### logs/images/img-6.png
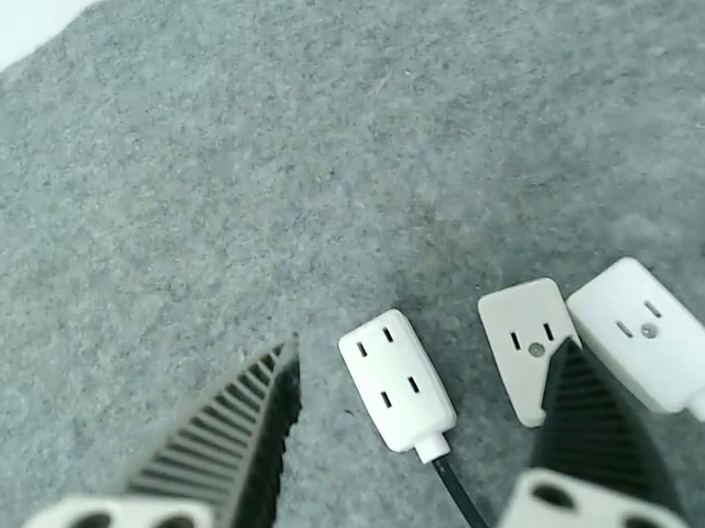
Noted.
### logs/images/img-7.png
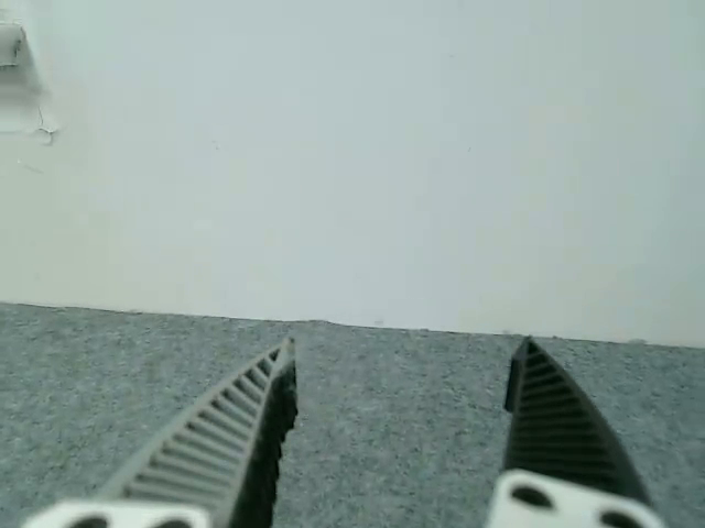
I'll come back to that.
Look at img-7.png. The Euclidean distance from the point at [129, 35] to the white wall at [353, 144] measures 0.198 m.
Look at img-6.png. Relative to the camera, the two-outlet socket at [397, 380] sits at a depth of 0.182 m.
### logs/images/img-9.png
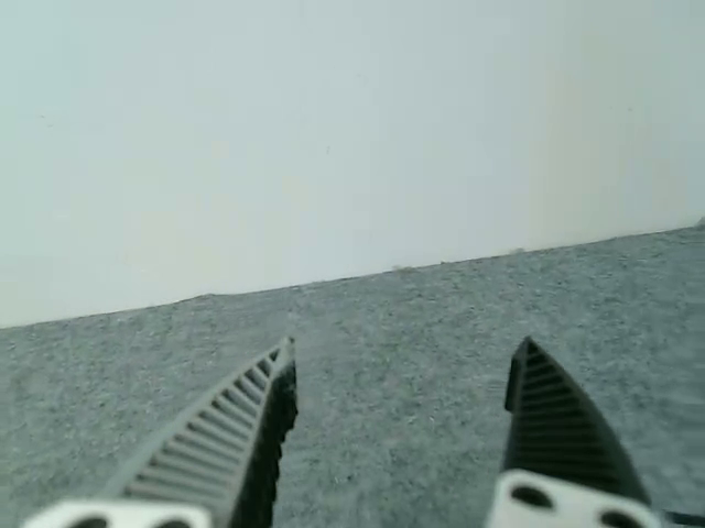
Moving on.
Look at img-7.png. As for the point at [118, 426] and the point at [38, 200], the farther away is the point at [38, 200].
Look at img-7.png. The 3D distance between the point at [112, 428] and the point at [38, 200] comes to 0.250 m.
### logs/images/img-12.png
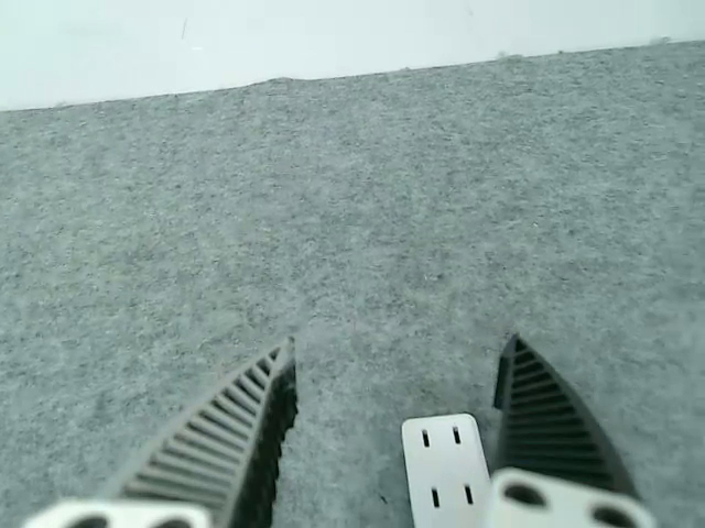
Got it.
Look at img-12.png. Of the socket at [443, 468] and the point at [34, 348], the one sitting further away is the point at [34, 348].
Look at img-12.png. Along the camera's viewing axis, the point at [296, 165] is 0.314 m out.
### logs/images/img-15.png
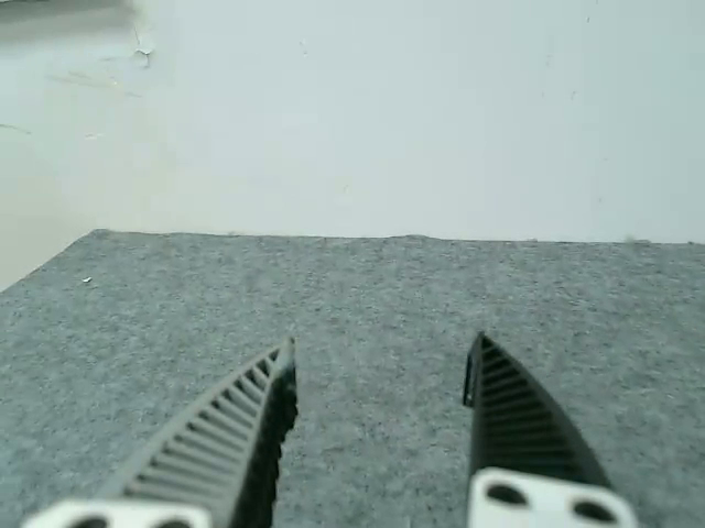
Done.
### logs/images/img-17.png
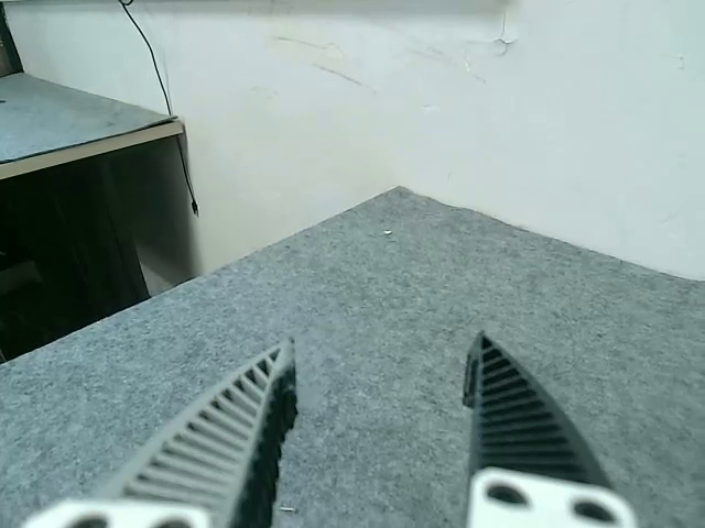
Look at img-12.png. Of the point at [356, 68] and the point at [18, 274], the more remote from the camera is the point at [356, 68].
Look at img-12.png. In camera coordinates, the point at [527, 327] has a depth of 0.228 m.
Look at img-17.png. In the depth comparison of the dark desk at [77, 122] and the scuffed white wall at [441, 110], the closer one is the scuffed white wall.
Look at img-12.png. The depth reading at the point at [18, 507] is 0.203 m.
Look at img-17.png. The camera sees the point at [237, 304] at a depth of 0.454 m.
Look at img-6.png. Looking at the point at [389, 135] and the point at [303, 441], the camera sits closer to the point at [303, 441].
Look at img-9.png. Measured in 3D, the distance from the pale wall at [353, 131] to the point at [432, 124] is 0.066 m.
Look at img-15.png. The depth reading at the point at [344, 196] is 0.459 m.
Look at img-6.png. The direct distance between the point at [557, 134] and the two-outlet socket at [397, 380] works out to 0.127 m.
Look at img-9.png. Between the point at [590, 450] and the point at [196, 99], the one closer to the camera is the point at [590, 450].
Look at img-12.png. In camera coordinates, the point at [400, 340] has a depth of 0.230 m.
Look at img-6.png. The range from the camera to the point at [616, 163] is 0.206 m.
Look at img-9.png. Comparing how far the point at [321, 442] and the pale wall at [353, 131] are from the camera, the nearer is the point at [321, 442].
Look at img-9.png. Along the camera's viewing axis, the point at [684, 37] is 0.398 m out.
